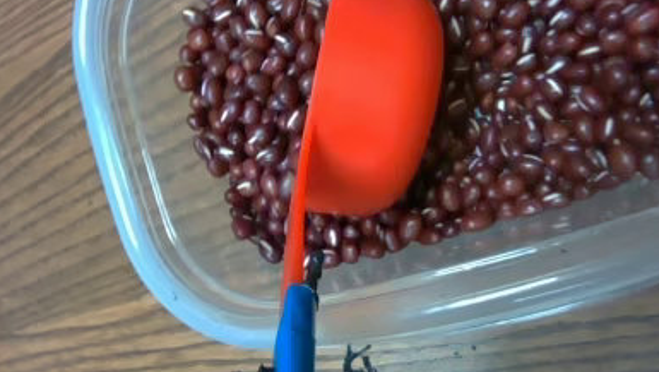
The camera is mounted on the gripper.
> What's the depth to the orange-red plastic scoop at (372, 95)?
The orange-red plastic scoop at (372, 95) sits 0.128 metres from the camera.
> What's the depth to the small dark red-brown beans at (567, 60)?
The small dark red-brown beans at (567, 60) sits 0.144 metres from the camera.
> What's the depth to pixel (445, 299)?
Pixel (445, 299) sits 0.109 metres from the camera.
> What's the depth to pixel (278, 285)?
Pixel (278, 285) sits 0.203 metres from the camera.
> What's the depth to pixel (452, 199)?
Pixel (452, 199) sits 0.151 metres from the camera.
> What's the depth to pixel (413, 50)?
Pixel (413, 50) sits 0.129 metres from the camera.
